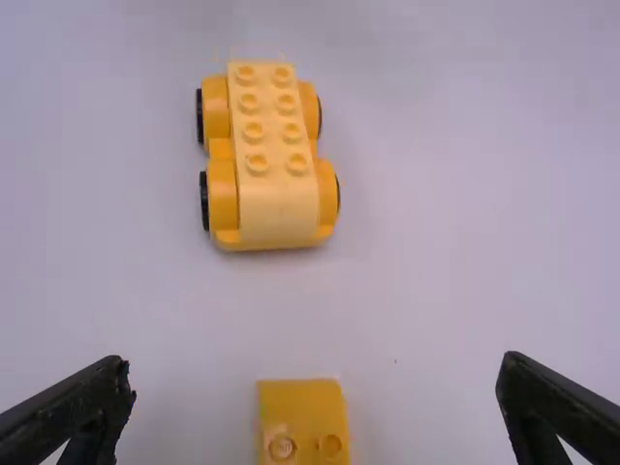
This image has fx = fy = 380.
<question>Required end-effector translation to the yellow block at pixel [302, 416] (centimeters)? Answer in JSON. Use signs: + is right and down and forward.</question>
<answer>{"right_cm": -0.4, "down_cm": 4.1, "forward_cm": 2.1}</answer>
